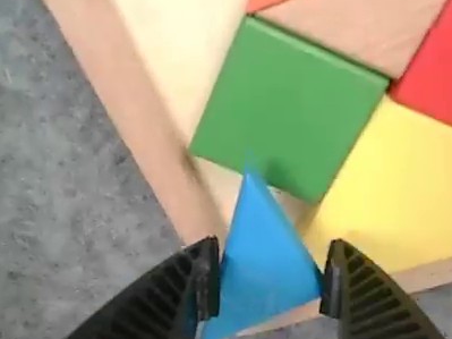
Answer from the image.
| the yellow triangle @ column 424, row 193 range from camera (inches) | 5.0 |
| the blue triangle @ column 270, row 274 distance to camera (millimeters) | 119 |
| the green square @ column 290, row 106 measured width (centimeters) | 3.4 |
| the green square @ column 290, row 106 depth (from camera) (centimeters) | 11.6 |
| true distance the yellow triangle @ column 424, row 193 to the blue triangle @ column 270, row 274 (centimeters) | 4.3 |
